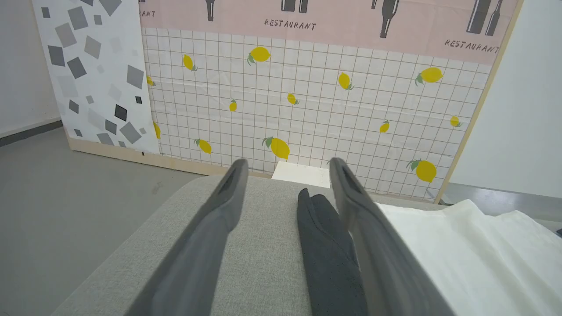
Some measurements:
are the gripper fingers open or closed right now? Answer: The gripper fingers are open, with a gap between them.
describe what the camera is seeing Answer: A two-finger gripper is over a grey textured surface with a dark strip-like item and a white cloth on it, in front of a backdrop printed with lemons, a grid and a pink restaurant border.
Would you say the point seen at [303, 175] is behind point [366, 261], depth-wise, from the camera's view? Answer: Yep.
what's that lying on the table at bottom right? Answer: white cloth
